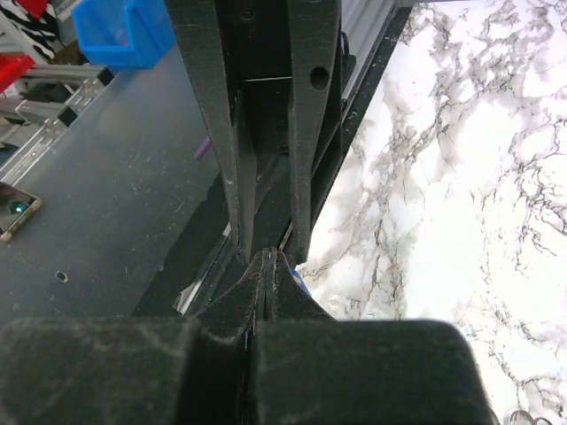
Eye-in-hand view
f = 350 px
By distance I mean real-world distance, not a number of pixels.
- line length the point at column 92, row 312 to the point at column 181, row 173: 0.205 m.
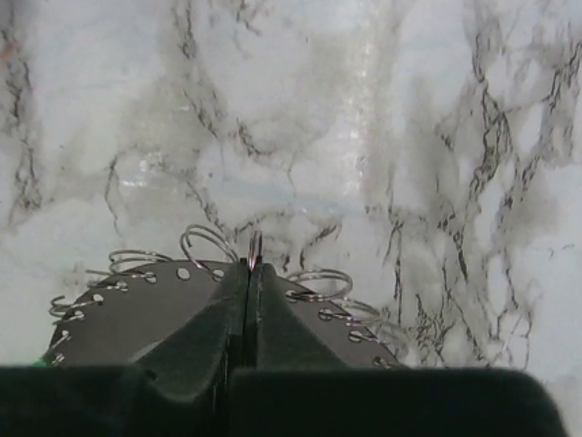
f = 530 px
- line length the point at column 30, row 60 to the point at column 2, row 220: 0.071 m.
